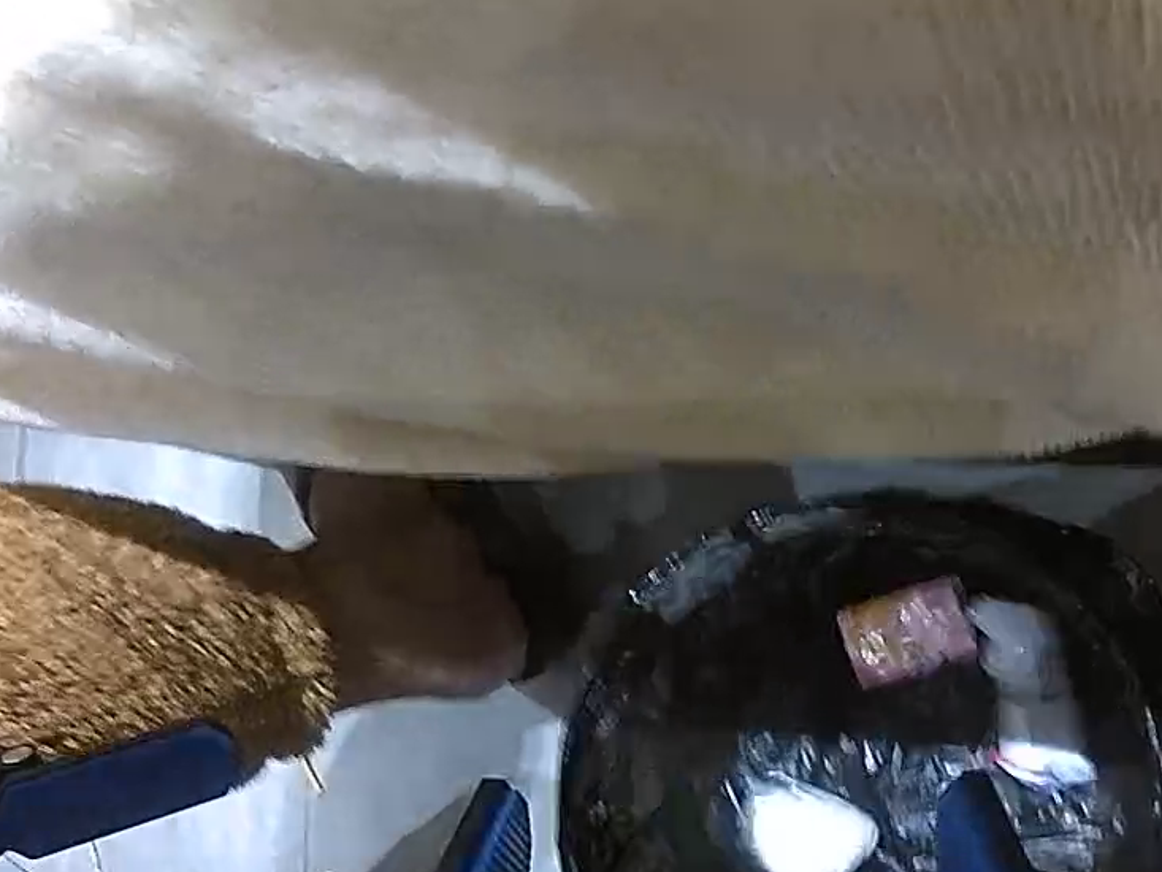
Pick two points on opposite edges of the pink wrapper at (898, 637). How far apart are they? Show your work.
True span ≈ 6.3 cm
Edges: (848, 656), (969, 613)
Apparent span = √((969 − 848)² + (656 − 613)²) = 128 px
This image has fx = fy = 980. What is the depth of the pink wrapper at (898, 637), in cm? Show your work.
Depth = focal length × true span ÷ apparent span = 980 × 6.3 ÷ 128 = 48.2 cm
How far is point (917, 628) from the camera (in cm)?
45.8
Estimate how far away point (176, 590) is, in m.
0.330
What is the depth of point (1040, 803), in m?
0.426
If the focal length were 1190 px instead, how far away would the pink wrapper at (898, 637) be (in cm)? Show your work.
Depth = focal length × true span ÷ apparent span = 1190 × 6.3 ÷ 128 = 58.6 cm
